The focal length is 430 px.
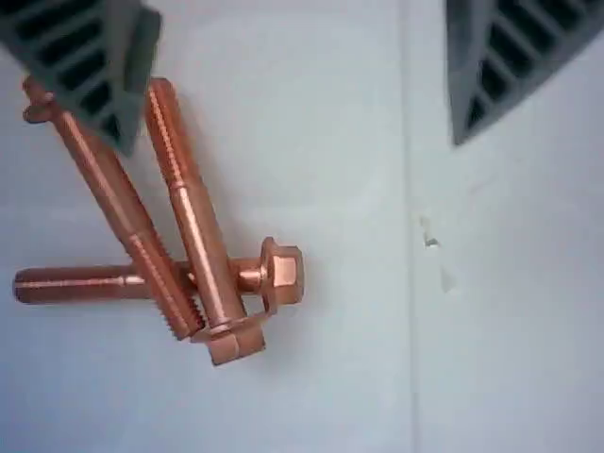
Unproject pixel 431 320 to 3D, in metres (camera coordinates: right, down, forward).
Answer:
(0.074, 0.055, 0.244)

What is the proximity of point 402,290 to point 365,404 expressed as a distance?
0.07 m

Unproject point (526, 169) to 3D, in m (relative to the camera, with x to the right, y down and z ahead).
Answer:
(0.133, -0.032, 0.253)

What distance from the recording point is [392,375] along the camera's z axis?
0.792ft

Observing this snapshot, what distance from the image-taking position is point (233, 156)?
272mm

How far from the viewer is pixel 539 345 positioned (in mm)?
234

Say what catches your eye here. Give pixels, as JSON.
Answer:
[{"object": "bolts", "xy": [190, 256]}]

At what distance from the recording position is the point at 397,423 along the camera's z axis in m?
0.24

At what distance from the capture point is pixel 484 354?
0.778ft

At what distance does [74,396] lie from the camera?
0.26m

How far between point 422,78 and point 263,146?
0.11m

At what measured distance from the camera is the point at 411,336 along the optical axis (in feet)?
0.80

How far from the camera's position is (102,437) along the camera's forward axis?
25.2 centimetres

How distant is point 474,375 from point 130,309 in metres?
0.20

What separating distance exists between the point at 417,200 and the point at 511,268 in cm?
6.5
